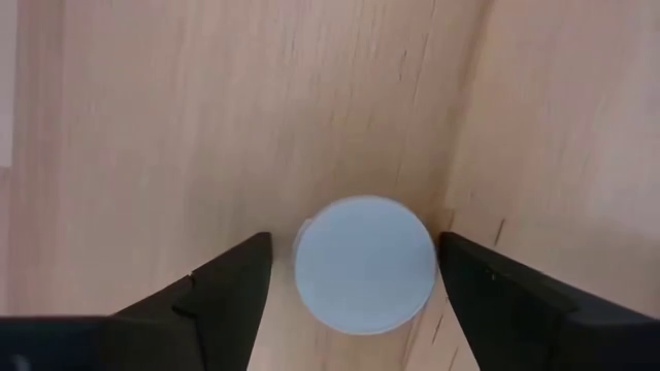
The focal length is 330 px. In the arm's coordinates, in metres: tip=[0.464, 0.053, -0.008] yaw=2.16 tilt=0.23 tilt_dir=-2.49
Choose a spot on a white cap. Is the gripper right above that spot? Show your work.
White cap: pixel (363, 264)
Going straight down, the gripper lands at: (360, 243)
Offset right in the picture ≈ 0.000 m
Offset up in the picture ≈ 0.000 m
Picture right, in the arm's axes = (cos(yaw), sin(yaw)) = (cos(2.16), sin(2.16)) = (-0.556, 0.831)
Picture up, in the arm's axes = (-sin(yaw), cos(yaw)) = (-0.831, -0.556)
Move = offset right * picture right + offset up * picture up = 0.000 * (-0.556, 0.831) + 0.000 * (-0.831, -0.556) = (0.000, 0.000) m
New position = tip + move = (0.464, 0.053) + (0.000, 0.000) = (0.464, 0.053) m
Length of the move = sqrt(0.000^2 + 0.000^2) = 0.000 m
Lined up (within 0.02 m)? 0.000 < 0.02, so yes
